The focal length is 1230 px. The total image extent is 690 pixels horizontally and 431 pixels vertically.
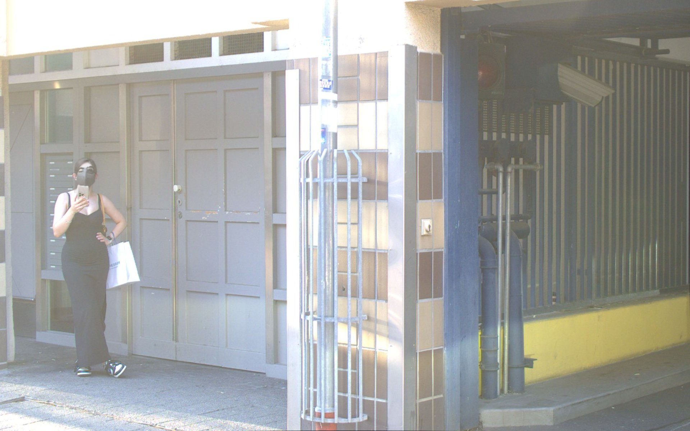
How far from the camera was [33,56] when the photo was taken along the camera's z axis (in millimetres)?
8490

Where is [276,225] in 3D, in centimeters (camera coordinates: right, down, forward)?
(-47, 10, 867)

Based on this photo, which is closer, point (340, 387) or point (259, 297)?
point (340, 387)

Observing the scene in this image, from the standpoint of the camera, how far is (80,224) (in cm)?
873

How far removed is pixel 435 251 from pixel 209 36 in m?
2.04

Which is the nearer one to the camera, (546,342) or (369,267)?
(369,267)

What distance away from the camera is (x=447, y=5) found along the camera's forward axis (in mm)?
5966

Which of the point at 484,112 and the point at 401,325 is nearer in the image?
the point at 401,325

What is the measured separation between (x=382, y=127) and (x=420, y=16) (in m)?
0.58

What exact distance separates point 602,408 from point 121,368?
11.4ft

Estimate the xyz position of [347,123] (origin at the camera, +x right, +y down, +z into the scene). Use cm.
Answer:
(3, -45, 637)

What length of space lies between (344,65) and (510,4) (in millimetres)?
946

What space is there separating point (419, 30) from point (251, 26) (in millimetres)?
1322

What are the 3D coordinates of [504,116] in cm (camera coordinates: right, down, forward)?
(99, -57, 749)

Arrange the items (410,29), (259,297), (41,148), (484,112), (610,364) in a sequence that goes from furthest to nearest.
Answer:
(41,148), (259,297), (610,364), (484,112), (410,29)

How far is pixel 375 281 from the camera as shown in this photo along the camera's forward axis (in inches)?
247

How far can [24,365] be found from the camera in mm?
9390

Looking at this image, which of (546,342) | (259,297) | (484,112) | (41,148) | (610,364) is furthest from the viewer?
(41,148)

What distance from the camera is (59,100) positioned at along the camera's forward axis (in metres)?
12.6

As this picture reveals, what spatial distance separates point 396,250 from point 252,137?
288 centimetres

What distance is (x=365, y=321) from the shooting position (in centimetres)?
630

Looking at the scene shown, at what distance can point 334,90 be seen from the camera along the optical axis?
20.4 ft

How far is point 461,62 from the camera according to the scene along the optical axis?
641 centimetres
